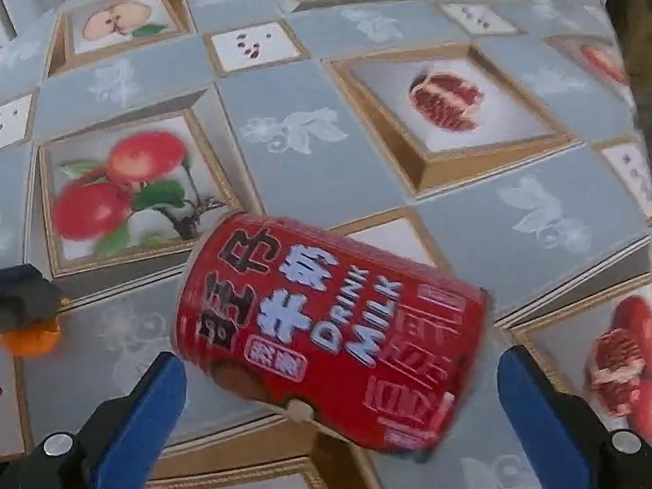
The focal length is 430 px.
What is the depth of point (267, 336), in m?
0.117
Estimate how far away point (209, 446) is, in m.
0.150
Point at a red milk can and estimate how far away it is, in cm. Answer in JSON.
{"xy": [330, 333], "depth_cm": 11.4}
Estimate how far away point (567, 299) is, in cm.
18.8
